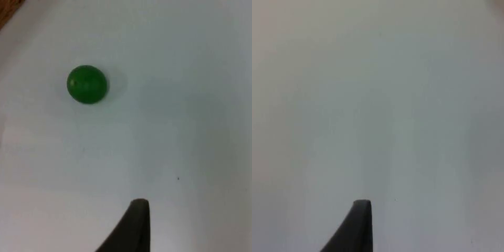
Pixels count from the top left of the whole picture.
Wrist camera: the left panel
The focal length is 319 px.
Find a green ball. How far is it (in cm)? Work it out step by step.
Location: (88, 84)
Edges: (66, 84), (108, 84)
Size in the image = 108 - 66 = 42 px
Physical size ~ 4.5 cm
Distance from the camera = focal length * physical size / size in the image = 319 * 4.5 / 42 = 34.2 cm
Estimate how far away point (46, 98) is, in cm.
39.0
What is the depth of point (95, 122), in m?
0.379
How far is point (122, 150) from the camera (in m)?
0.369
